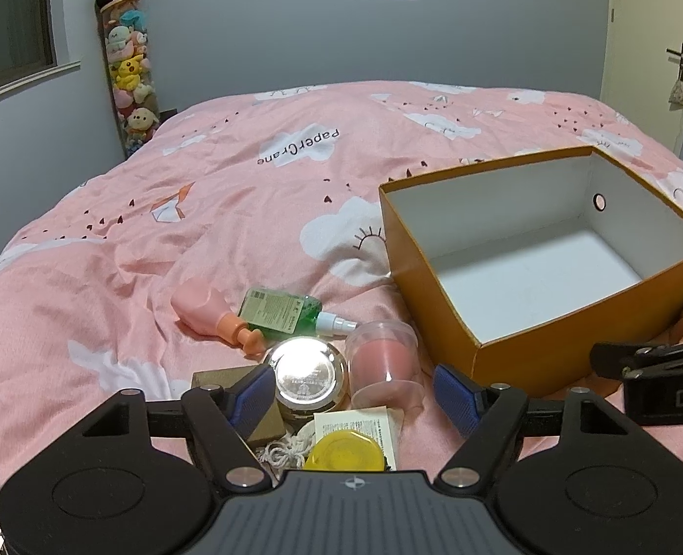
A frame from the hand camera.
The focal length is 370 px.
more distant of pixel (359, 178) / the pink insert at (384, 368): Pixel (359, 178)
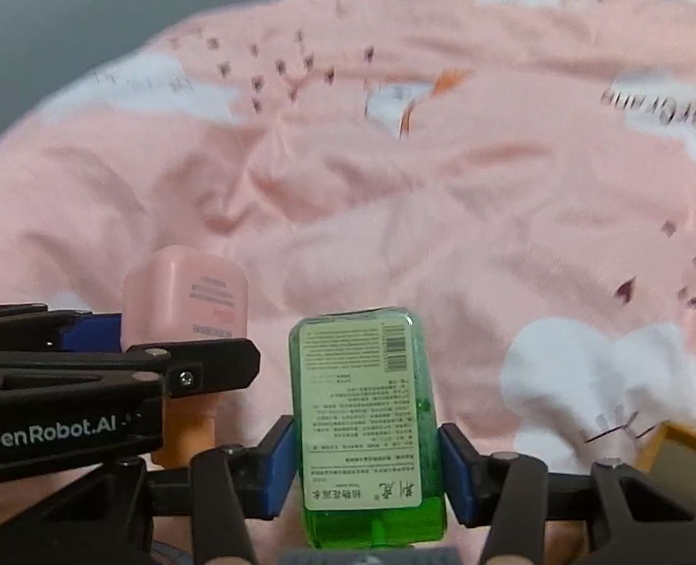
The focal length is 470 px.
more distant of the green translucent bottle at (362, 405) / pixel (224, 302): Pixel (224, 302)
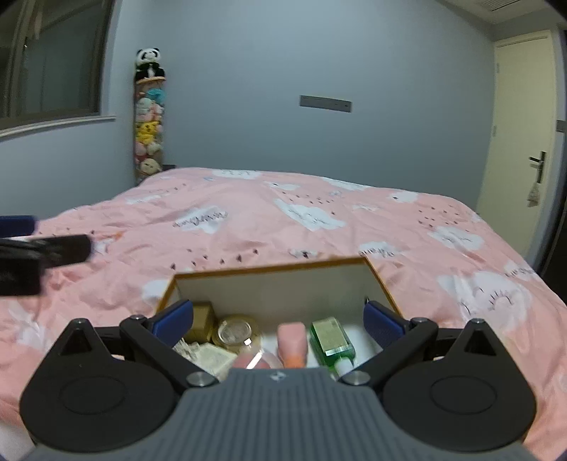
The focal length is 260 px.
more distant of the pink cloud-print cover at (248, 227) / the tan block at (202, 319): The pink cloud-print cover
